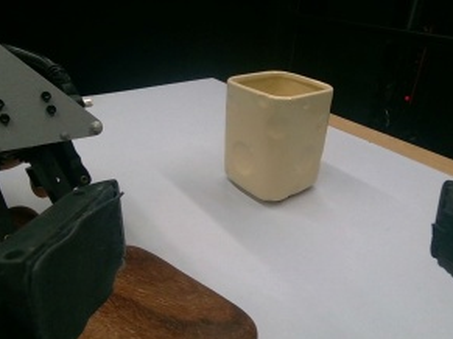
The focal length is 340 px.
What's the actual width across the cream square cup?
roughly 9.7 cm
